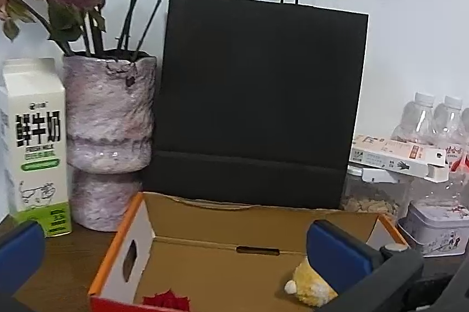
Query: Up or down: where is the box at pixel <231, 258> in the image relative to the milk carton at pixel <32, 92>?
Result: down
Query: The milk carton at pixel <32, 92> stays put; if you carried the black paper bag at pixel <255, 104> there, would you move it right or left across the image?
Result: left
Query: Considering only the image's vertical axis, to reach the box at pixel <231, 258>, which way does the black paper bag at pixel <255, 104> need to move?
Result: down
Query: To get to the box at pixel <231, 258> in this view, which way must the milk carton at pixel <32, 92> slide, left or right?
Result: right
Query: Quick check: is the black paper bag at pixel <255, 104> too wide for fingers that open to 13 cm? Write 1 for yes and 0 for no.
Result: 1
